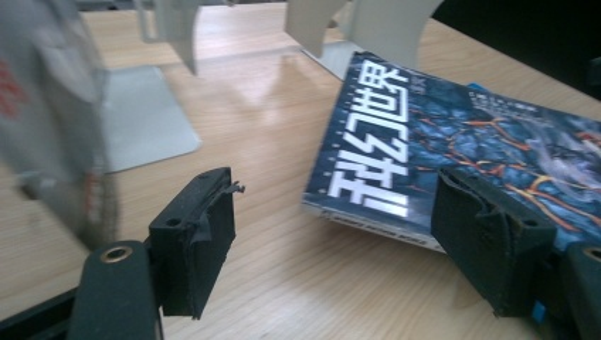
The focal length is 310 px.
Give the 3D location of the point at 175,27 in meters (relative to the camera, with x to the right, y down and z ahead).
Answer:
(-0.112, -0.126, 0.271)

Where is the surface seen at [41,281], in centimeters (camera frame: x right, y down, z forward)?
(-13.2, 5.7, 15.6)

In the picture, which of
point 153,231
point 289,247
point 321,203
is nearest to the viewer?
point 153,231

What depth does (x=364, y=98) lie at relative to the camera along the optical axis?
0.236m

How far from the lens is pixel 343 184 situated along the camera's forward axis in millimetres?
166

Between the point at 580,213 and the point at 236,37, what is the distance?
37.4 centimetres

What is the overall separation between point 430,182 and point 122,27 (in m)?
0.376

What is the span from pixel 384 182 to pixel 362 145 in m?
0.032

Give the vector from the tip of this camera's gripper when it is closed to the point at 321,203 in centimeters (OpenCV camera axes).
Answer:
(0.0, 0.9, 4.1)

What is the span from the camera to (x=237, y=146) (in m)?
0.248

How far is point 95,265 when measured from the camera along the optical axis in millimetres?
60

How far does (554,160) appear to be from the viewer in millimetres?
211

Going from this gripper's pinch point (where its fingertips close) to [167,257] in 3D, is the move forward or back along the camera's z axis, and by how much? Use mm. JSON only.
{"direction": "back", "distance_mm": 47}

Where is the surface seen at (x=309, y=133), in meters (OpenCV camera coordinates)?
(0.008, -0.032, 0.275)

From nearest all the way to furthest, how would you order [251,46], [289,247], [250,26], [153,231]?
[153,231], [289,247], [251,46], [250,26]

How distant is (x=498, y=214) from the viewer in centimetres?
7.1

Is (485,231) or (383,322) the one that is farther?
(383,322)

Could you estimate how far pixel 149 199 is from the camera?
20.0 centimetres

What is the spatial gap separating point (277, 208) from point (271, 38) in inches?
10.81

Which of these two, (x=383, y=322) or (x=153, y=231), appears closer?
(x=153, y=231)

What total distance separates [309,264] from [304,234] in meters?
0.021

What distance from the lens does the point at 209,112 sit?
273mm

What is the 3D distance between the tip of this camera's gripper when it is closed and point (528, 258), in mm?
63

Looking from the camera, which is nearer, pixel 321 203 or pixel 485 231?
pixel 485 231

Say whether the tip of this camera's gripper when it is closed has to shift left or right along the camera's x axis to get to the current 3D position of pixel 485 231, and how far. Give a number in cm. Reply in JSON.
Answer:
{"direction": "right", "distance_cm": 3.5}

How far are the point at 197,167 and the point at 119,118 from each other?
0.273 ft

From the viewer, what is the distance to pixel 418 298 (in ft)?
0.603
